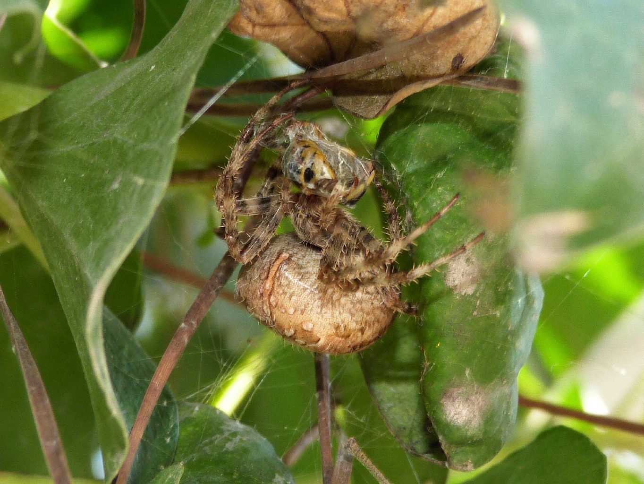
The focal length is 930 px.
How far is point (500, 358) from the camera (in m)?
0.08
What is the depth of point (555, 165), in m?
0.05
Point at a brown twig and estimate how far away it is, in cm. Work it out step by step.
Pixel: (396, 49)
Endpoints: (303, 77), (485, 8)
Apparent span = √((485 − 303)² + (77 − 8)²) = 195 px
Real span ≈ 1.6 cm
Distance from the camera = focal length × real span ÷ apparent span = 930 × 1.6 ÷ 195 = 7.6 cm
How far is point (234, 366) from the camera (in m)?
0.11
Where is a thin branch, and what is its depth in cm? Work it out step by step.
Pixel: (341, 87)
Endpoints: (189, 102), (519, 82)
Apparent span = √((519 − 189)² + (102 − 82)²) = 331 px
Real span ≈ 3.0 cm
Distance from the camera = focal length × real span ÷ apparent span = 930 × 3.0 ÷ 331 = 8.4 cm
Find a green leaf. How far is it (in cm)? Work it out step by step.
Pixel: (471, 281)
Endpoints: (455, 88), (465, 468)
Apparent span = √((465 − 455)² + (468 − 88)²) = 380 px
Real span ≈ 3.2 cm
Distance from the camera = focal length × real span ÷ apparent span = 930 × 3.2 ÷ 380 = 7.8 cm
